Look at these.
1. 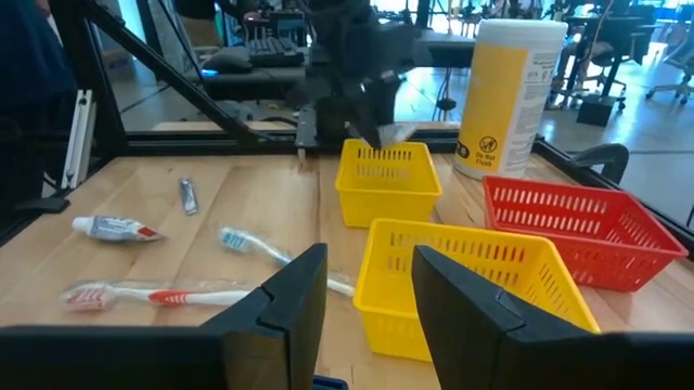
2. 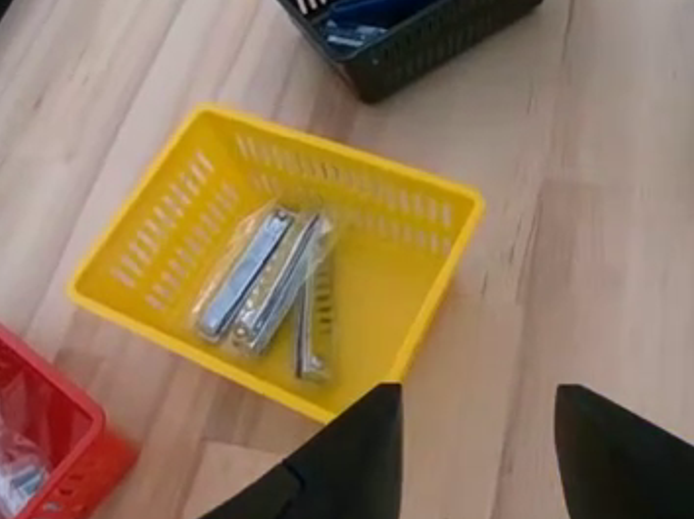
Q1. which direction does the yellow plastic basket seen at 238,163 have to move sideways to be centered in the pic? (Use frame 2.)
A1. right

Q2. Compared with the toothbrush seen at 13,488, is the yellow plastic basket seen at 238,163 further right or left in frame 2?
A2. right

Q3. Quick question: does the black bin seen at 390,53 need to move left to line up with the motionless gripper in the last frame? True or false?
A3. False

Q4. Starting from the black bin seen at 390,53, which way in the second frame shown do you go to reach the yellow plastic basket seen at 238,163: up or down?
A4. down

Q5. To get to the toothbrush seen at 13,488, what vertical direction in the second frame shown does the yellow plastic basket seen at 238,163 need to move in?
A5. down

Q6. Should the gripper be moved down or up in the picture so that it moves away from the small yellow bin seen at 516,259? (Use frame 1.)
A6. up

